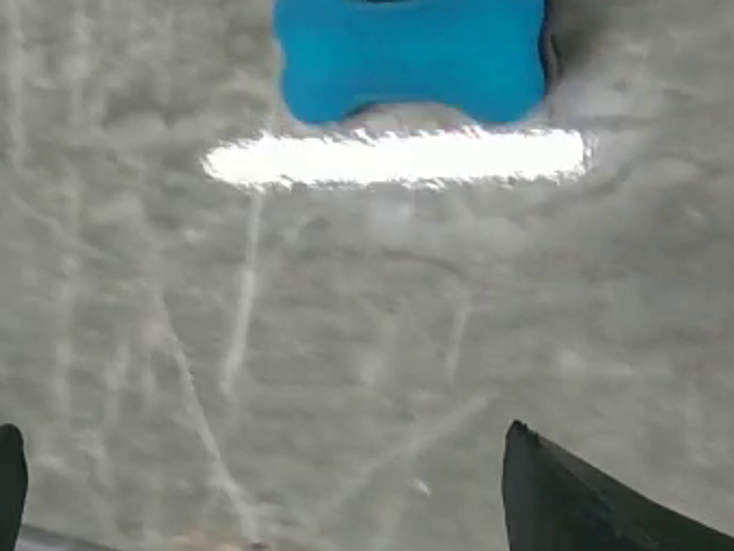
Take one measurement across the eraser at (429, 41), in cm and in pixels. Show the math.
True size ≈ 7.1 cm
Opposite edges: (280, 46), (552, 37)
Size in the image = √((552 - 280)² + (46 - 37)²) = 272 px
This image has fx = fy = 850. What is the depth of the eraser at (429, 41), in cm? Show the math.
Distance from the camera = focal length × true size / size in the image = 850 × 7.1 / 272 = 22.2 cm
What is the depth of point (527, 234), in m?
0.241
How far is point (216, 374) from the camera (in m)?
0.330
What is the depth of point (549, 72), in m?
0.206
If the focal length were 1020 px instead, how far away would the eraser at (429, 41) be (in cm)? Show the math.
Distance from the camera = focal length × true size / size in the image = 1020 × 7.1 / 272 = 26.6 cm
